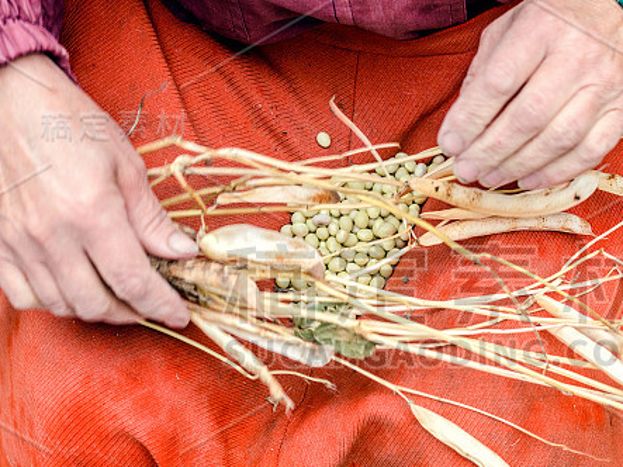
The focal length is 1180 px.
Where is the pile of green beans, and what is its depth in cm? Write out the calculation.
Pixel: (362, 228)
Endpoints: (277, 287), (443, 161)
Size in pixels = √((443 − 277)² + (287 − 161)²) = 208 px
Physical size ≈ 12.2 cm
Distance = focal length × physical size ÷ size in pixels = 1180 × 12.2 ÷ 208 = 69.2 cm
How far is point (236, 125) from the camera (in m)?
0.694
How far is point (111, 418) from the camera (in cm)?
64.2
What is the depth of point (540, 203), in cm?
66.3
